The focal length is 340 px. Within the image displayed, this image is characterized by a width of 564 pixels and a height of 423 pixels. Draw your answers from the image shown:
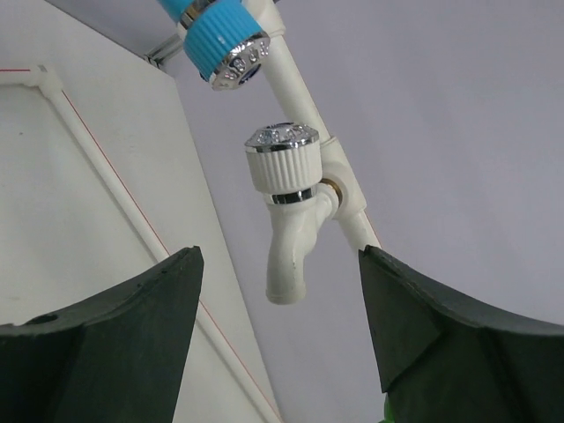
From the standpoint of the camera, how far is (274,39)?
0.251 m

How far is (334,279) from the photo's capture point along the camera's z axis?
2.401ft

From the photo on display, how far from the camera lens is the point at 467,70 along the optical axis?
0.647 meters

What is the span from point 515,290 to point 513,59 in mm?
417

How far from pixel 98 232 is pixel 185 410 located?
0.990ft

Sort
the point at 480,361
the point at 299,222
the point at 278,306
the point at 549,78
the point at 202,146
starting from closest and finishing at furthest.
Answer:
1. the point at 480,361
2. the point at 299,222
3. the point at 549,78
4. the point at 278,306
5. the point at 202,146

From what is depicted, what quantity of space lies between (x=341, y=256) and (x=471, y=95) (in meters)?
0.399

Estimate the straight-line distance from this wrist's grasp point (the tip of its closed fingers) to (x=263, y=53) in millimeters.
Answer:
100

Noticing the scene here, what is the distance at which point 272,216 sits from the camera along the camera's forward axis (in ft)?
0.592

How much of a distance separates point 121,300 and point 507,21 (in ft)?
2.620

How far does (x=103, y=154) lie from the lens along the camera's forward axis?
1.777 ft

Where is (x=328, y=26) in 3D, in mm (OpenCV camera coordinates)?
(100, -420, 757)

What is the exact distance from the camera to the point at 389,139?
69.8 centimetres

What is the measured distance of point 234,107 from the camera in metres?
0.840

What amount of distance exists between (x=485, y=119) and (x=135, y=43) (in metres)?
0.832

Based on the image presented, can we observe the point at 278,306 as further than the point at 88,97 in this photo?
Yes

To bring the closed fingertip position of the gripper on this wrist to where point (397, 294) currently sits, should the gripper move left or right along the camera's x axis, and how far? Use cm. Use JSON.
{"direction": "right", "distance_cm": 3.6}

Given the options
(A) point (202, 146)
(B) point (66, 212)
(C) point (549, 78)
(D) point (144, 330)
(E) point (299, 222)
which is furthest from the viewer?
(A) point (202, 146)

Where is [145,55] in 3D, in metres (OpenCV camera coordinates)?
(-0.363, -0.424, 0.903)

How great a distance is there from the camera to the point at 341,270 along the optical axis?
72.7 cm

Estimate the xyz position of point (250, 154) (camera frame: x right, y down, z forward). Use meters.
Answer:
(-0.016, -0.031, 0.172)

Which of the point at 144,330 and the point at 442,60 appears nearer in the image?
the point at 144,330

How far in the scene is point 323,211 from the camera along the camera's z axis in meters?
0.219

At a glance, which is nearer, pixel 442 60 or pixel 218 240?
pixel 442 60

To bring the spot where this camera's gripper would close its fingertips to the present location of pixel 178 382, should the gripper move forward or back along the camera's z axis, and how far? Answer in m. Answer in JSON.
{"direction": "back", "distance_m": 0.030}

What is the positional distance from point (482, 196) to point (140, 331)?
0.681 m

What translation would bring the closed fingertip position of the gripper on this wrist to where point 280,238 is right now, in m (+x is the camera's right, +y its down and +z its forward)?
(0.000, -0.006, 0.027)
